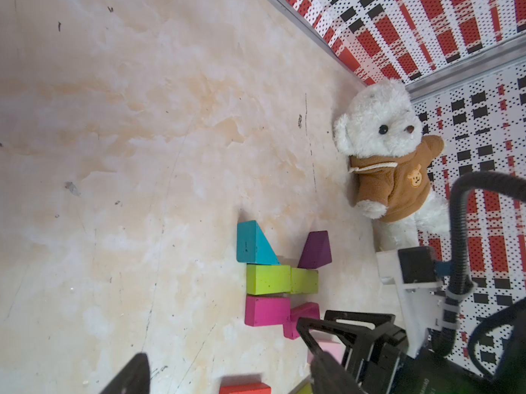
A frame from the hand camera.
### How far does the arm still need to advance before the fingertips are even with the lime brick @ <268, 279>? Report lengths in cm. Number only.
16.3

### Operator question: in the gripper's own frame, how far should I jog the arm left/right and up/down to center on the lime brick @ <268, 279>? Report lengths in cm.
4.2 to the right, then 9.2 down

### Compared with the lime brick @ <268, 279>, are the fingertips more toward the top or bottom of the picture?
bottom

